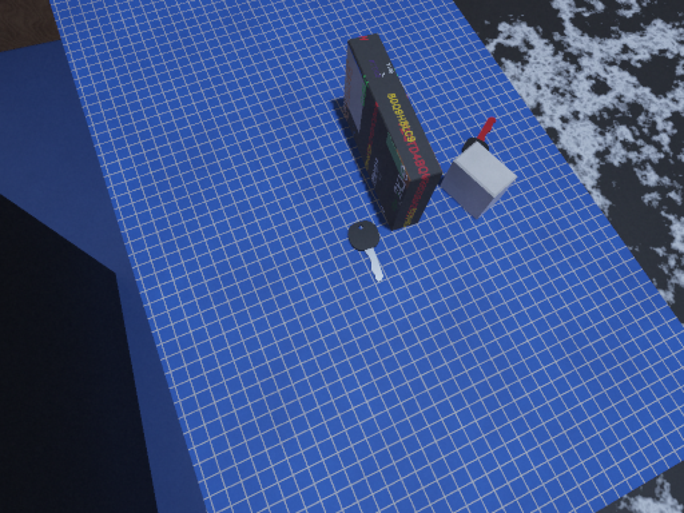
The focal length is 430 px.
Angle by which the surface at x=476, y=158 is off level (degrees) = 0
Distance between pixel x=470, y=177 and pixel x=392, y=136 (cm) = 8.1
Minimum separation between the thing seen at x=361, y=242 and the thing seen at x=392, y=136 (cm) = 1.1
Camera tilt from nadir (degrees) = 20
